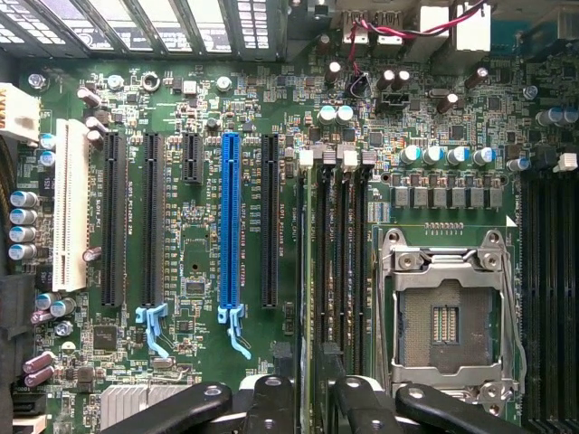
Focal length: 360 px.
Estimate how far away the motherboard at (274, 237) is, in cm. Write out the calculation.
Actual size ≈ 27.0 cm
Endpoints: (23, 240), (520, 236)
Apparent size = √((520 - 23)² + (240 - 236)²) = 497 px
Depth = focal length · actual size / apparent size = 360 · 27.0 / 497 = 19.6 cm
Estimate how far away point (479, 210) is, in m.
0.20
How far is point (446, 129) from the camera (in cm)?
19.9
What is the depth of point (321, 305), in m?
0.19
